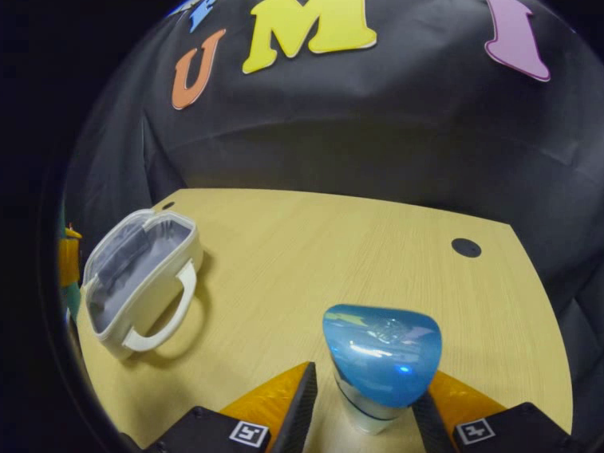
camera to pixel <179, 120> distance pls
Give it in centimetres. 72.4 cm
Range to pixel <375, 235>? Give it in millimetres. 435 mm
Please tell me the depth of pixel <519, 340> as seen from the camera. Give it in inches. 7.9 in
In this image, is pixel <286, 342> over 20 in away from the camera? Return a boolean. false
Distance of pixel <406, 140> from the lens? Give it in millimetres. 496 mm
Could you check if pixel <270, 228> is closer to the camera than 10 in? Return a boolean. false
